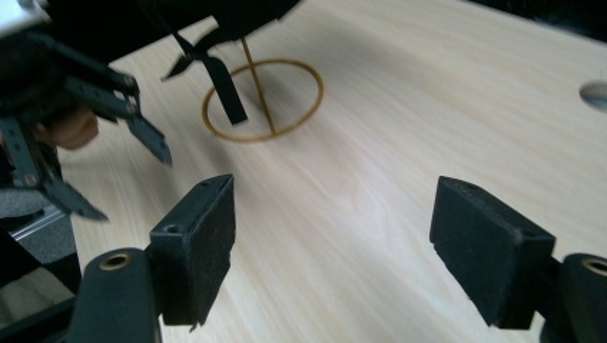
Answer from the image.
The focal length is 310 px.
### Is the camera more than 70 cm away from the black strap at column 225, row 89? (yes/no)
No

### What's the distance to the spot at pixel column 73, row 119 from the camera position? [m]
0.25 m, roughly.

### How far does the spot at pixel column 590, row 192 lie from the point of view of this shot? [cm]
Approximately 25 cm.

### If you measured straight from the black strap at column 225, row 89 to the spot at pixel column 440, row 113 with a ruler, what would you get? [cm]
approx 22 cm

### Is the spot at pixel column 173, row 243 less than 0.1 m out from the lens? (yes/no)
Yes

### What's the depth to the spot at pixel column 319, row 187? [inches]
Roughly 12 in.

